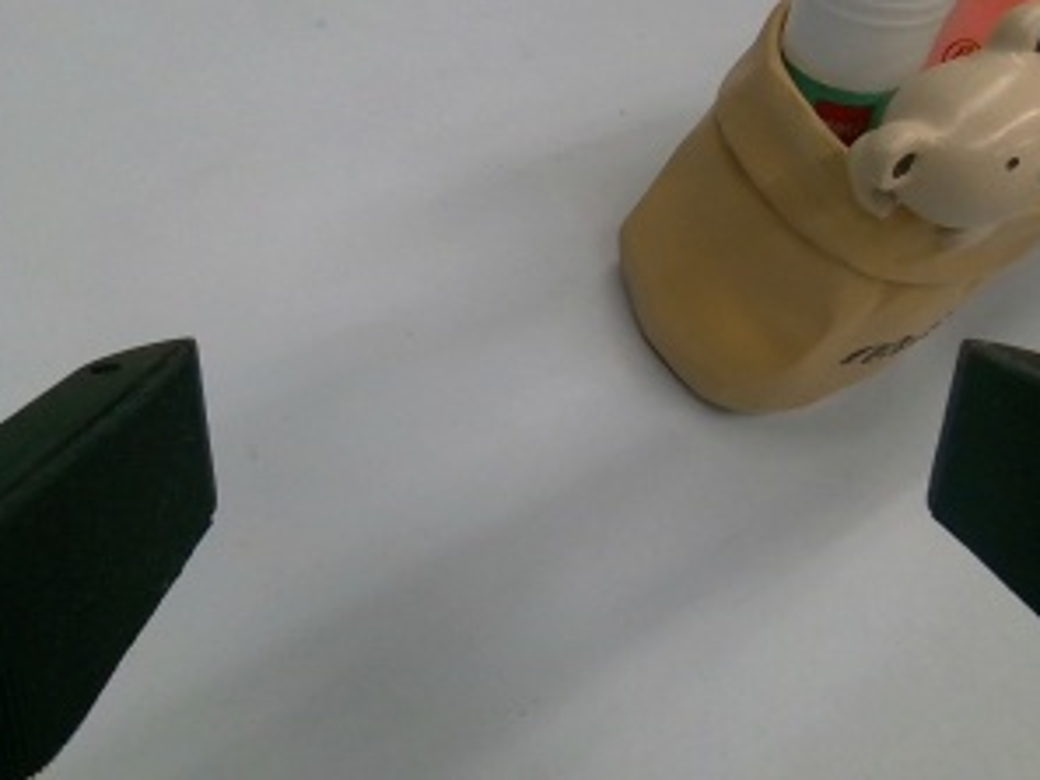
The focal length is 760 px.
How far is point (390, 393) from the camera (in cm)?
18.0
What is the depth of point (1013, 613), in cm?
18.5
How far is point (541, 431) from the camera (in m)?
0.183
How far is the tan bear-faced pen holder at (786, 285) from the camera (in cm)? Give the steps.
Real size: about 7.0 cm
Edges: (739, 62), (959, 307)
Size in the image = sqrt((959 - 739)^2 + (307 - 62)^2) = 329 px
Depth = focal length * real size / size in the image = 760 * 7.0 / 329 = 16.2 cm
